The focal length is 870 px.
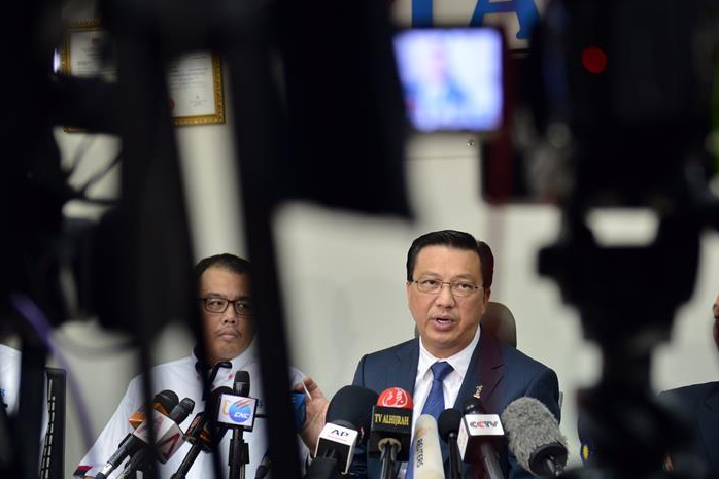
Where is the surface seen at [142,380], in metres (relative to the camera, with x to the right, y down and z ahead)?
(-0.08, 0.05, 0.32)

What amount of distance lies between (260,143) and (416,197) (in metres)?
0.09

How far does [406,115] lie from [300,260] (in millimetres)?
81

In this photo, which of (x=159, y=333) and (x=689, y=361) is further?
(x=689, y=361)

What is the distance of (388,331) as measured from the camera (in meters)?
2.90

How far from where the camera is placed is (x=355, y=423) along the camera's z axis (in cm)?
160

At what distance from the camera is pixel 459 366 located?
2199mm

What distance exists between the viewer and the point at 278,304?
32 centimetres

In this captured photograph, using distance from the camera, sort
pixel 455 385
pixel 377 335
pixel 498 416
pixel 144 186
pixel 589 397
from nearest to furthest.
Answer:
pixel 144 186 → pixel 589 397 → pixel 498 416 → pixel 455 385 → pixel 377 335

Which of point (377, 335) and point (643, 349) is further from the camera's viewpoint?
point (377, 335)

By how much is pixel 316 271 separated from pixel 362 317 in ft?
6.08

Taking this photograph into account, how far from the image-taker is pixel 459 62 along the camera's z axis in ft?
1.34

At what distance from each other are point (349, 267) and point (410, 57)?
206 cm

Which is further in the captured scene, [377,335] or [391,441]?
[377,335]

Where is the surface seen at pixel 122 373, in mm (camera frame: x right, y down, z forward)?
(-103, 58, 373)

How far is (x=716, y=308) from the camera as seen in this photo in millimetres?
627

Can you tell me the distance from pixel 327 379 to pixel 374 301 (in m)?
0.81

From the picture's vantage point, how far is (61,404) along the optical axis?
118cm

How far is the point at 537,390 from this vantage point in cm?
195

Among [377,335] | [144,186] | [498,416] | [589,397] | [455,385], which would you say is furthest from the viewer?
[377,335]

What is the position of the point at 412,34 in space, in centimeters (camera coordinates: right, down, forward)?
(2, -9, 39)

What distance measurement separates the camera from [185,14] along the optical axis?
1.09 feet

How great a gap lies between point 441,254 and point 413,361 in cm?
29
